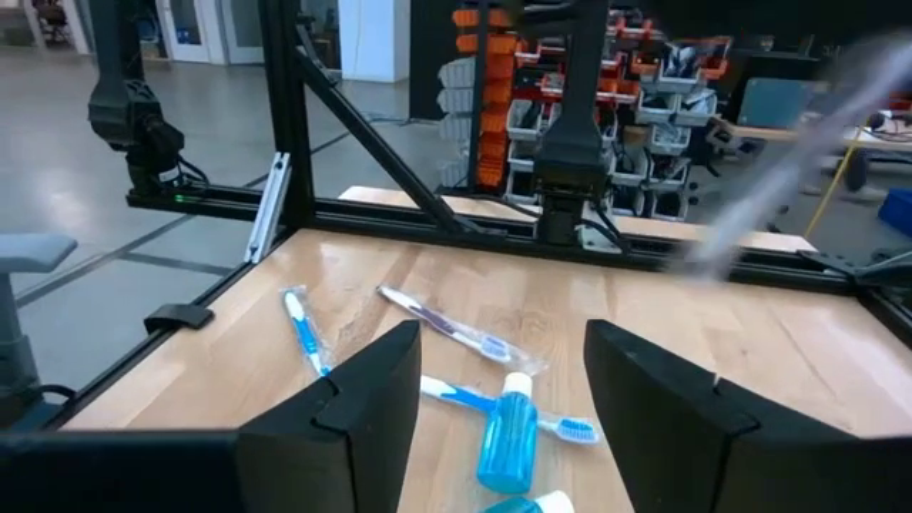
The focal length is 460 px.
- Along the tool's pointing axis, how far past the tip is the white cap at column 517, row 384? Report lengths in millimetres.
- Close to 210 millimetres.
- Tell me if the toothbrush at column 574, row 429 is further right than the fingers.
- Yep
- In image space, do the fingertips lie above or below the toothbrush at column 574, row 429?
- The fingertips appear above the toothbrush at column 574, row 429 in the photo.
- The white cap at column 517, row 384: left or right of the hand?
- Right, as far as I can tell.
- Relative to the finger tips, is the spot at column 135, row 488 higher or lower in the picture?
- In the picture, the spot at column 135, row 488 appears lower than the finger tips.
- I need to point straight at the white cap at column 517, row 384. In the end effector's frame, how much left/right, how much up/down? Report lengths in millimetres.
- It's 37 millimetres right and 165 millimetres down.
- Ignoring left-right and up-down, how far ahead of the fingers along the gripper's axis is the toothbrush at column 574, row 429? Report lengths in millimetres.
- Something like 177 millimetres.
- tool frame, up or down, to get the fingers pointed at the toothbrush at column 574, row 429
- You'd move down.
